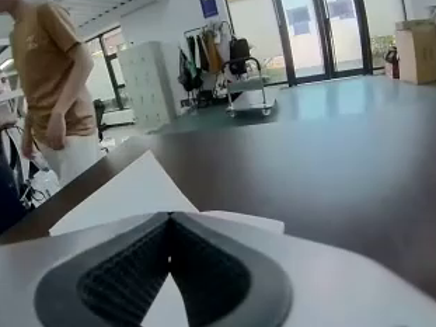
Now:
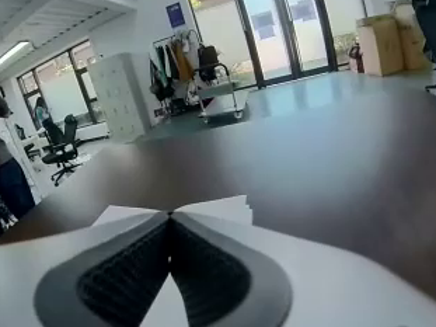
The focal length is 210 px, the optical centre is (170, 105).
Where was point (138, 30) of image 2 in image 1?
[169, 18]
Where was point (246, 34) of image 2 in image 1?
[280, 29]
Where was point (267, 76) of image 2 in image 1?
[298, 74]
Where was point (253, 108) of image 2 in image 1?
[281, 106]
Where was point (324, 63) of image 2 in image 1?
[359, 65]
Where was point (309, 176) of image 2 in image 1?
[347, 187]
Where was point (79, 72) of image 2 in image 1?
[108, 58]
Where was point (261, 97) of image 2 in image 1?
[291, 95]
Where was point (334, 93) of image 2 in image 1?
[366, 98]
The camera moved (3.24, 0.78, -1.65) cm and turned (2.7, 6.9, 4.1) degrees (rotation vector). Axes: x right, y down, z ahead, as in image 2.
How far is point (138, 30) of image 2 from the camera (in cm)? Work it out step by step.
Same point in image 1: (169, 18)
Lens distortion: small
With the camera's turn undone = (169, 18) rotated by (-2.7, -6.9, -4.1) degrees = (138, 30)
Disparity in x = 138 - 138 = 0 px, too small to triangulate
Estimated depth ~ 423.6 cm
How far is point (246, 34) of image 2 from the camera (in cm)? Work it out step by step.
Same point in image 1: (280, 29)
Lens distortion: too large to triangulate
Estimated depth ~ 401.8 cm
